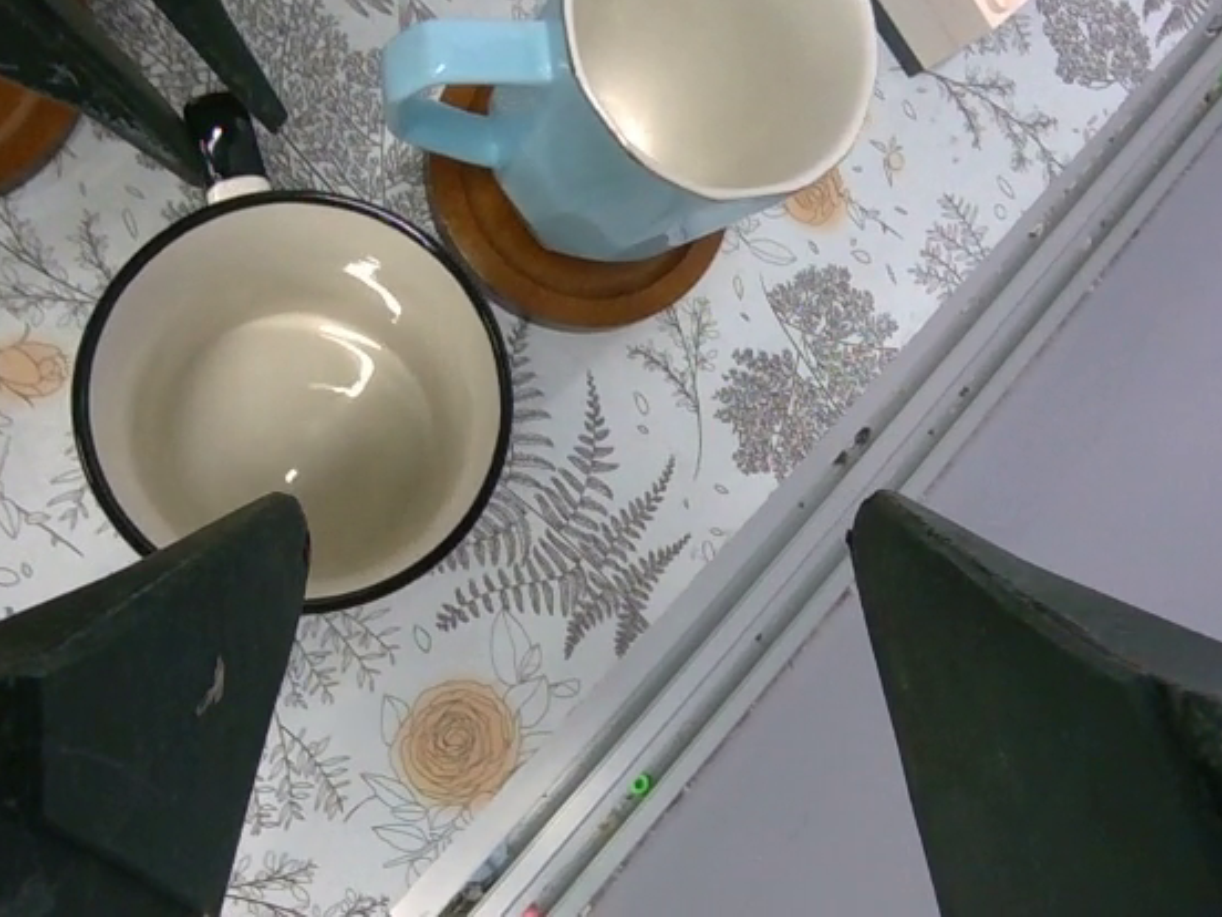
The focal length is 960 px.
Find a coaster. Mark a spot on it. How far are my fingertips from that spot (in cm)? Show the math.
Where the fingertips would meet: at (577, 514), depth ≈ 14.9 cm
Coaster: at (563, 291), depth ≈ 32.3 cm
Forward = object depth - fingertip depth = 32.3 - 14.9 = 17.4 cm
Right of the fingertips ≈ -0.6 cm
Down from the fingertips ≈ -5.4 cm
Distance = √(forward² + right² + down²) = √(17.4² + (-0.6)² + (-5.4)²) = 18.2 cm
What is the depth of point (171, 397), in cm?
21.8
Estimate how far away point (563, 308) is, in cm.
32.2
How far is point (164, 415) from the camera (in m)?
0.216
